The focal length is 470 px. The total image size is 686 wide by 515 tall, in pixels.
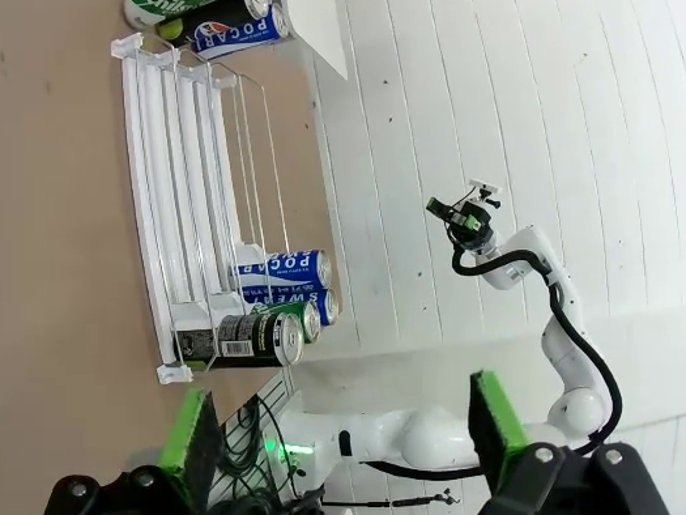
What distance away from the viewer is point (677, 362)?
1789mm

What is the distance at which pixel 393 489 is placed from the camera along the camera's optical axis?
2.213 metres

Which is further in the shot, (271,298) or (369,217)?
(369,217)

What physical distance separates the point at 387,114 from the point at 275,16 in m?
1.482

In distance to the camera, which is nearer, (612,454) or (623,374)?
(612,454)

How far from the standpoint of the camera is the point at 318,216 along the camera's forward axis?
3.455 feet

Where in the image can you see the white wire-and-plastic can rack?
[190,226]

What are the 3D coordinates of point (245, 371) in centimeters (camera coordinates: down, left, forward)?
(16.5, 14.1, 66.1)

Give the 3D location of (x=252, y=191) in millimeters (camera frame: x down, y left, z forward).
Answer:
(-106, 146, 753)

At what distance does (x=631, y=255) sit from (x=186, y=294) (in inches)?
76.14

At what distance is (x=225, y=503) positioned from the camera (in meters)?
0.767

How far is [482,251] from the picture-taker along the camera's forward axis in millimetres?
1059

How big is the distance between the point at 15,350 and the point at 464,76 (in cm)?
195.7

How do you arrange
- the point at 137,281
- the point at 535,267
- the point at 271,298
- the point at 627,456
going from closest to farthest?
the point at 627,456
the point at 137,281
the point at 271,298
the point at 535,267

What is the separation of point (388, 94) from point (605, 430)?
5.269ft

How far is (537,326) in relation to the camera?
6.415 ft

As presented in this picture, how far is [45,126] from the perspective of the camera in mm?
354

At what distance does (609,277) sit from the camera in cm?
185.4
